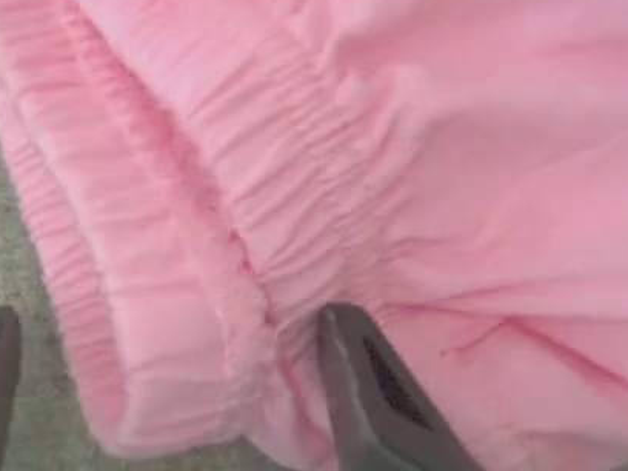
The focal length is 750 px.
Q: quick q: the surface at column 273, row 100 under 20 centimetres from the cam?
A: yes
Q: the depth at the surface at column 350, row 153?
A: It's roughly 10.4 centimetres from the lens.
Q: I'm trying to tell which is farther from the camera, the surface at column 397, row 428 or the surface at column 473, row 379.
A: The surface at column 473, row 379 is the more distant one.
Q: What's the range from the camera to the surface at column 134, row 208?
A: I'd say 9.6 centimetres.
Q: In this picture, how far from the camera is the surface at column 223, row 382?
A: 9.4 centimetres.
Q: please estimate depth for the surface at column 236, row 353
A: Maybe 9.5 centimetres.
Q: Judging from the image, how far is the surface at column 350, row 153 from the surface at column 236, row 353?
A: Somewhere around 3.1 centimetres.
